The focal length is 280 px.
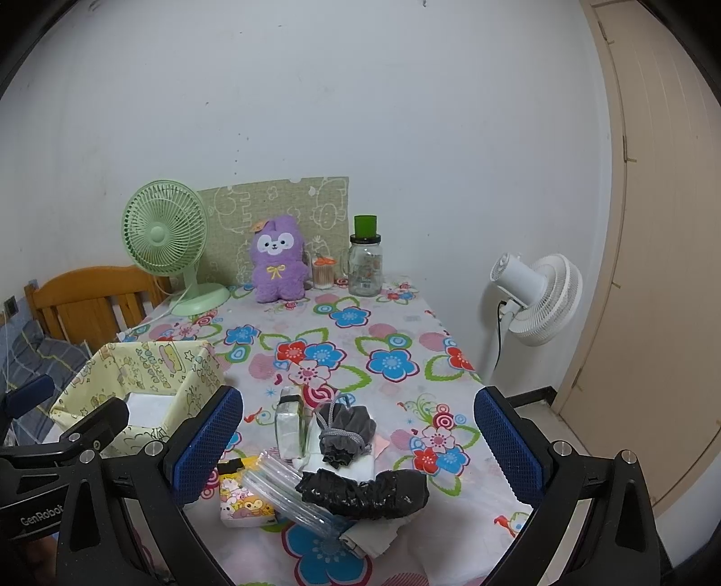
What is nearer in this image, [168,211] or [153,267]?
[168,211]

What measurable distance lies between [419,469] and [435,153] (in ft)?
2.43

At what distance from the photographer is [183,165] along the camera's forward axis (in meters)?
0.58

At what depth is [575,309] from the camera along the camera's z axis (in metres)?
0.56

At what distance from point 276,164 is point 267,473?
2.258ft

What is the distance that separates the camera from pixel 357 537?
0.557 ft

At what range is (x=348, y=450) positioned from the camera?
227 mm

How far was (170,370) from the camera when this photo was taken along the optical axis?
1.001ft

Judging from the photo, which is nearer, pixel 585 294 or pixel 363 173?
pixel 363 173

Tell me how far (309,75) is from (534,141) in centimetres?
72.0

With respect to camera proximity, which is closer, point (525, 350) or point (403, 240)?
point (403, 240)

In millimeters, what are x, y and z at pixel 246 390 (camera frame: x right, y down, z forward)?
(-162, 118, 367)

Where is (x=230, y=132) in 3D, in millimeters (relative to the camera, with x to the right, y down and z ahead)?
(-341, -469, 572)

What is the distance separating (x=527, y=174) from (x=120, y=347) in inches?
43.12

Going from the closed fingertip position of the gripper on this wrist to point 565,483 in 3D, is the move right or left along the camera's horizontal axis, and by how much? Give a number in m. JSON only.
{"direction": "right", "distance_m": 0.053}

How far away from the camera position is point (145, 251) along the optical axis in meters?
0.46

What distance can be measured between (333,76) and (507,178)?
0.59 metres

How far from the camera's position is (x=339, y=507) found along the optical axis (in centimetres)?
18.4

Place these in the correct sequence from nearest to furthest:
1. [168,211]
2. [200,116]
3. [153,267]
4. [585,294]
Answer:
[168,211], [153,267], [200,116], [585,294]

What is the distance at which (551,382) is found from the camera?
1.15m

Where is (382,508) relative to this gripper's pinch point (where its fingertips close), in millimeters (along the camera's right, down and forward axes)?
(19, 124, 51)

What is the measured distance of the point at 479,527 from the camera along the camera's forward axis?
0.592 ft

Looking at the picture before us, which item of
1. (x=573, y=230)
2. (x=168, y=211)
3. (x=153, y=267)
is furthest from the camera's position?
(x=573, y=230)

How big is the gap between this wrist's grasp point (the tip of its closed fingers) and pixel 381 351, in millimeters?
332

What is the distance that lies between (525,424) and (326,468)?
0.22 metres

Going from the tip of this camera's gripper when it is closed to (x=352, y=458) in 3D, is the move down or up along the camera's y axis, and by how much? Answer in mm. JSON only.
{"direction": "down", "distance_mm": 101}

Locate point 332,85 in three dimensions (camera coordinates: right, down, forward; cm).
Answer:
(-6.7, -58.4, 55.2)
